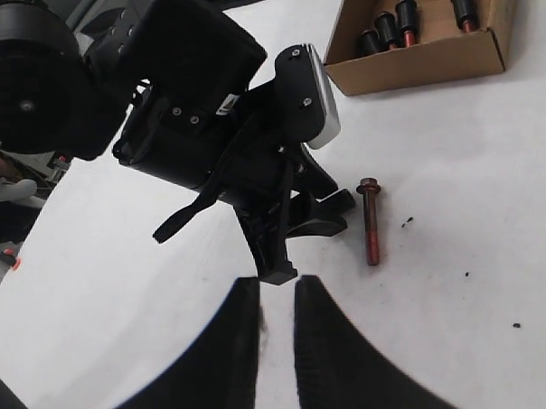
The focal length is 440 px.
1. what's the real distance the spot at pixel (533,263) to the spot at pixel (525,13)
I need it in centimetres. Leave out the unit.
22.3
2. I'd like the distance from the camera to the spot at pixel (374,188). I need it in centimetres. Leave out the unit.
37.5
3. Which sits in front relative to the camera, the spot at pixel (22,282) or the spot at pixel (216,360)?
spot at pixel (216,360)
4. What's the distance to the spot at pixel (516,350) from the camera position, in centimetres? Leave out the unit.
27.5
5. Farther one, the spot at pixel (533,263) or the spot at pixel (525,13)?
spot at pixel (525,13)
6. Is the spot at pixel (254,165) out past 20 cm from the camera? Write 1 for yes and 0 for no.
1
